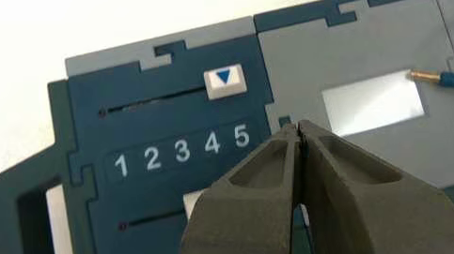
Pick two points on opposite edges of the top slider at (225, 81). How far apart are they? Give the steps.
True size ≈ 1.8 cm
Opposite edges: (206, 86), (244, 77)
Size in the image = √((244 - 206)² + (86 - 77)²) = 39 px
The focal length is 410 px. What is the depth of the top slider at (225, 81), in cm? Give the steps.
Depth = focal length × true size / size in the image = 410 × 1.8 / 39 = 18.9 cm
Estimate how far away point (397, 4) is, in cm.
21.8
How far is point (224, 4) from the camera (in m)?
0.305
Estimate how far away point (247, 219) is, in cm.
7.5
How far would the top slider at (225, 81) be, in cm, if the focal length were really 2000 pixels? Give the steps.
Depth = focal length × true size / size in the image = 2000 × 1.8 / 39 = 92.3 cm
